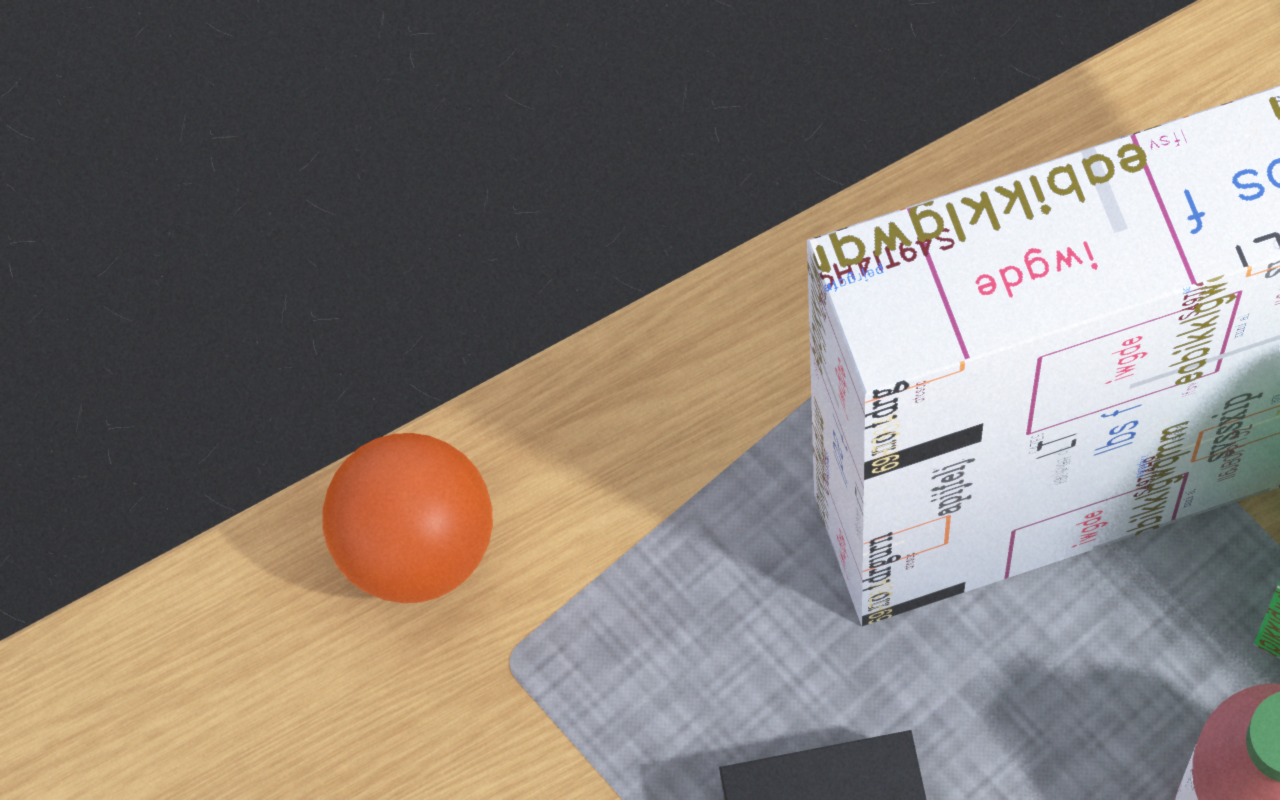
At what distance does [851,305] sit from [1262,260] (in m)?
0.133

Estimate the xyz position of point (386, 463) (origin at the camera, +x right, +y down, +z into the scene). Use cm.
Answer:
(-9.8, 2.4, 133.4)

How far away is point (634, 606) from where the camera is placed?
1.375m

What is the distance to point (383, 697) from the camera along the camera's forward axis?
4.491 ft

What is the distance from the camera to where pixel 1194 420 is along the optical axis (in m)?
1.253

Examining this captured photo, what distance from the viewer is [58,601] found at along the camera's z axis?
2222mm

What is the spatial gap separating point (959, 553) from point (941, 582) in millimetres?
32

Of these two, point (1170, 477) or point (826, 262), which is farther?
point (1170, 477)

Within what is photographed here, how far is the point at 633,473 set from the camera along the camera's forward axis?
4.574 ft

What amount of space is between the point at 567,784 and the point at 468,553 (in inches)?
3.91

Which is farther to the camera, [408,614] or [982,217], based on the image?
[408,614]

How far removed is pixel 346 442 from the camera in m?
2.247

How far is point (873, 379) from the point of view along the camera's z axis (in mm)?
1111

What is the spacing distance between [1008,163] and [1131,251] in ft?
1.027

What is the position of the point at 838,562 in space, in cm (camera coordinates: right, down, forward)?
(7.9, 6.4, 137.5)

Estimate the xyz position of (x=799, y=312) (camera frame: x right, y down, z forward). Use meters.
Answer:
(0.065, -0.036, 1.413)

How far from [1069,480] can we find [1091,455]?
0.023 metres

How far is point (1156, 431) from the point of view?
4.103ft

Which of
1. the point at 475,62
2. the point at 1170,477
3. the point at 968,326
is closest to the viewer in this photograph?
the point at 968,326

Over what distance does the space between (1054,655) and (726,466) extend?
5.95 inches

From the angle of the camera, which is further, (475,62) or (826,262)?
(475,62)

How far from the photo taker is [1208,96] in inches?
56.49

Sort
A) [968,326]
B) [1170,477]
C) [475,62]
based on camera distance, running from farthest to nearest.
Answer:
1. [475,62]
2. [1170,477]
3. [968,326]
